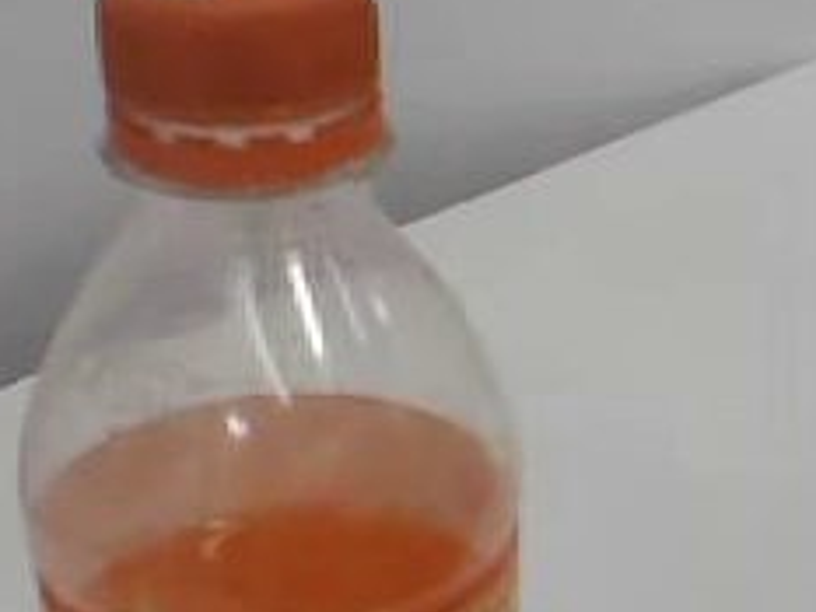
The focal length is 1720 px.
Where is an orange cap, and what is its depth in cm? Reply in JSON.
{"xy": [236, 47], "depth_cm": 17.1}
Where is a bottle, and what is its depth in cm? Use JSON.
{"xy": [267, 442], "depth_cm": 18.7}
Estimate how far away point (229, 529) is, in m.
0.19
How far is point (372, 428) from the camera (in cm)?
19.1
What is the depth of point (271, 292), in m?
0.19
